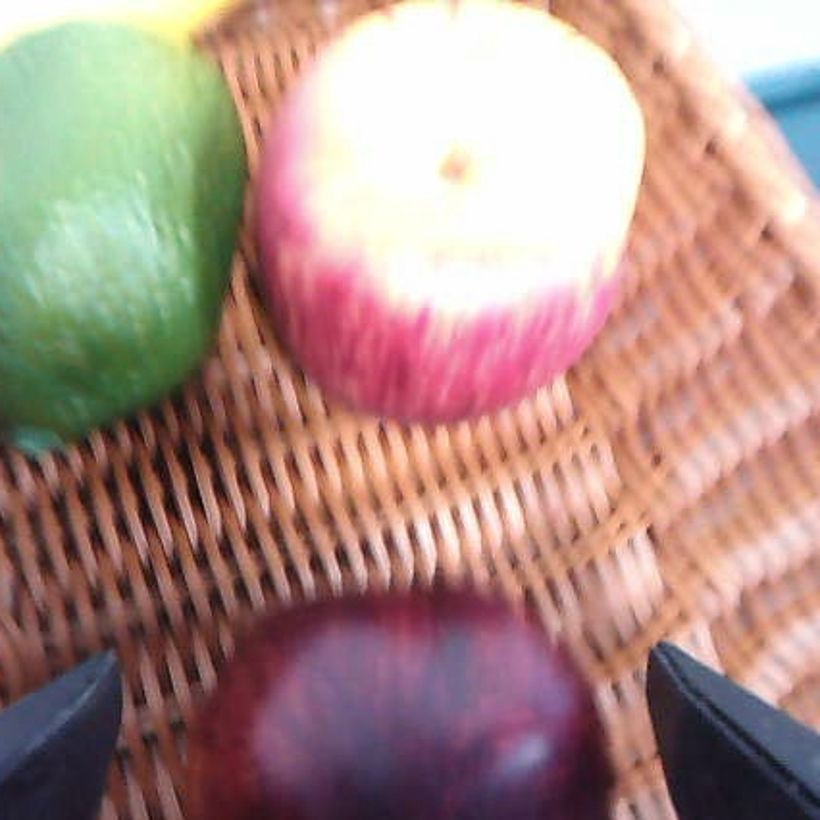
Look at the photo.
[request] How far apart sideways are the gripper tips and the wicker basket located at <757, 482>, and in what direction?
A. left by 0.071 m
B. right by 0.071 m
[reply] B
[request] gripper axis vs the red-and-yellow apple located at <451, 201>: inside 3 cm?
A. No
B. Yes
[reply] A
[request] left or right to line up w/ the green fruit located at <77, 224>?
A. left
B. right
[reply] A
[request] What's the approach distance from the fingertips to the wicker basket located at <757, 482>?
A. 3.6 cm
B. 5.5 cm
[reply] B
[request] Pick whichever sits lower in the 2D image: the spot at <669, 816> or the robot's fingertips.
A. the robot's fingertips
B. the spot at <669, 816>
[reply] B
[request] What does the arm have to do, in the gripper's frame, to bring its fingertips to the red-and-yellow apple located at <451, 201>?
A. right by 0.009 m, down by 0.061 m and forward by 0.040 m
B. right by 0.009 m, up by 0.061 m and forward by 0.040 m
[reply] B
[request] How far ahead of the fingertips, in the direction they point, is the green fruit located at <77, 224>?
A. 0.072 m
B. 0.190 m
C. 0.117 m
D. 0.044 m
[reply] D
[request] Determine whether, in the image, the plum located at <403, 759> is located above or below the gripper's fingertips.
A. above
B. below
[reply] B
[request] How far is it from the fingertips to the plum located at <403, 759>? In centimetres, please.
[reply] 1.7 cm
